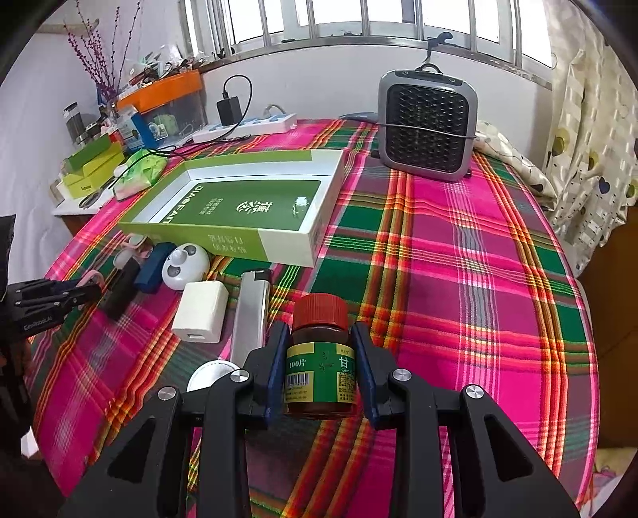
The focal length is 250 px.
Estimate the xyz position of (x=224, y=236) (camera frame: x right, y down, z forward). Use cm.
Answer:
(-7.4, -2.5, 18.4)

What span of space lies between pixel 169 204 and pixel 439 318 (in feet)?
1.124

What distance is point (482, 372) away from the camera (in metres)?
0.116

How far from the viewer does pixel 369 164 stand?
30.0cm

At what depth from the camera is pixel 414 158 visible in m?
0.254

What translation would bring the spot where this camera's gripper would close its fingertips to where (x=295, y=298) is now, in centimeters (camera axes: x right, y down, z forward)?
(-1.6, -1.5, 4.2)

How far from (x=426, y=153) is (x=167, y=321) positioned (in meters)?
0.311

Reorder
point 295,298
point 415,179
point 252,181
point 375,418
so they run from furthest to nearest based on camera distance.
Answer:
point 252,181 > point 415,179 > point 295,298 > point 375,418

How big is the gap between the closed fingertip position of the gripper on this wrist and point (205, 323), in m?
0.072

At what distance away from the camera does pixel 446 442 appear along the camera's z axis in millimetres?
94

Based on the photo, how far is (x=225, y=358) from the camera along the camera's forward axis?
0.144 meters

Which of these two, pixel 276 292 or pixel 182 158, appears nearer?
pixel 276 292

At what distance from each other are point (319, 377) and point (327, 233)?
0.481 ft

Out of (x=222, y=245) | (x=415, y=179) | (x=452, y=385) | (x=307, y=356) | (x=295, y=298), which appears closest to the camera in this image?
(x=307, y=356)

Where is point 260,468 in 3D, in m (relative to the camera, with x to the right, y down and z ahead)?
(-0.031, 0.108, 0.096)

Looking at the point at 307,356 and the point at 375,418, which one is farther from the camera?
the point at 307,356

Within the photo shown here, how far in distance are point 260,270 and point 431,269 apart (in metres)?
0.130

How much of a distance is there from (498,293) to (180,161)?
1.822ft

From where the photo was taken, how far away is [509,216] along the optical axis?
0.215m

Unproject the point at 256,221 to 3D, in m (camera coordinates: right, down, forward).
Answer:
(-0.060, -0.046, 0.234)

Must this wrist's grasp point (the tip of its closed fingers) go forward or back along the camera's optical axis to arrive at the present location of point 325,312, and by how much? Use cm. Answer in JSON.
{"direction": "back", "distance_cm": 2.1}

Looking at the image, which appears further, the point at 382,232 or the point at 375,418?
the point at 382,232

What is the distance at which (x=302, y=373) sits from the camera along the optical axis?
89 mm

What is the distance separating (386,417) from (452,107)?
0.281 metres

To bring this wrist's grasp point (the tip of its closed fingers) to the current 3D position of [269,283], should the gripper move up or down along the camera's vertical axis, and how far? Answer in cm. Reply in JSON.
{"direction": "up", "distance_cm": 2.5}

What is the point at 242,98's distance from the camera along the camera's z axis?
611 millimetres

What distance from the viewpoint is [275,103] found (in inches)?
23.85
